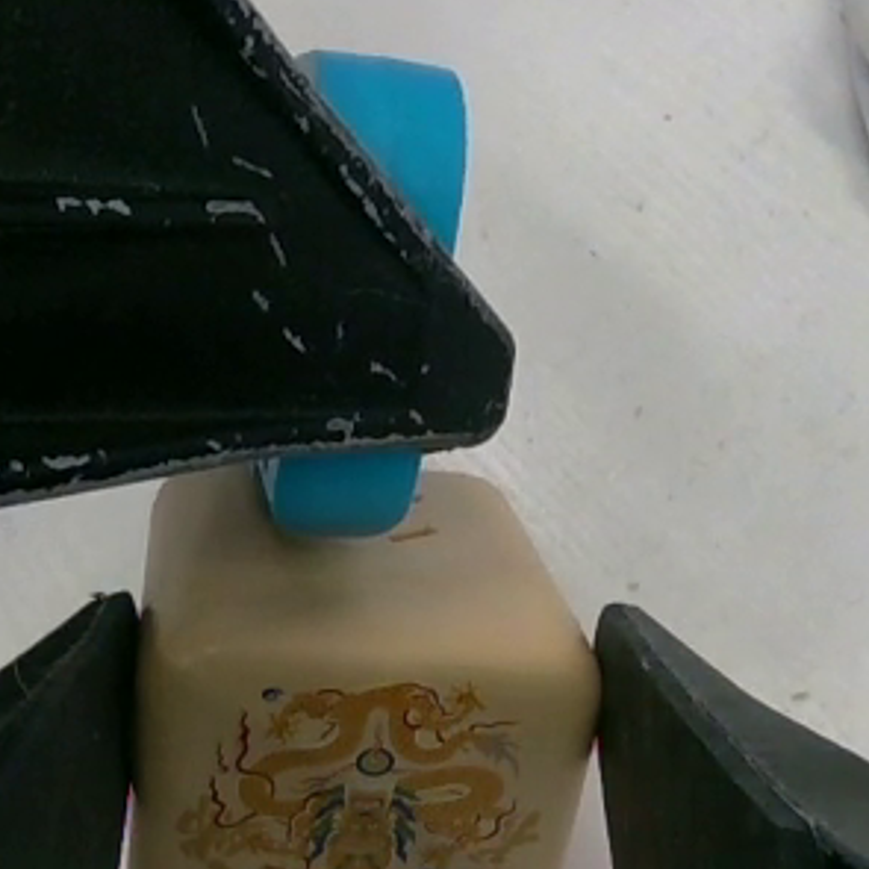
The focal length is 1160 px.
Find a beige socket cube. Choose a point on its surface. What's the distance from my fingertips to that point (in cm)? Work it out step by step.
Where the fingertips would meet: pixel (369, 635), depth ~ 14.9 cm
Beige socket cube: pixel (366, 714), depth ~ 13.1 cm
Ahead = object depth - fingertip depth = 13.1 - 14.9 = -1.8 cm
Right of the fingertips ~ 0.0 cm
Down from the fingertips ~ 0.7 cm
Distance = sqrt(ahead**2 + right**2 + down**2) = sqrt((-1.8)**2 + 0.0**2 + 0.7**2) = 1.9 cm
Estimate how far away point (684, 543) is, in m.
0.275
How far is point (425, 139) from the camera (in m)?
0.119
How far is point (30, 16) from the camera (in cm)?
8.7
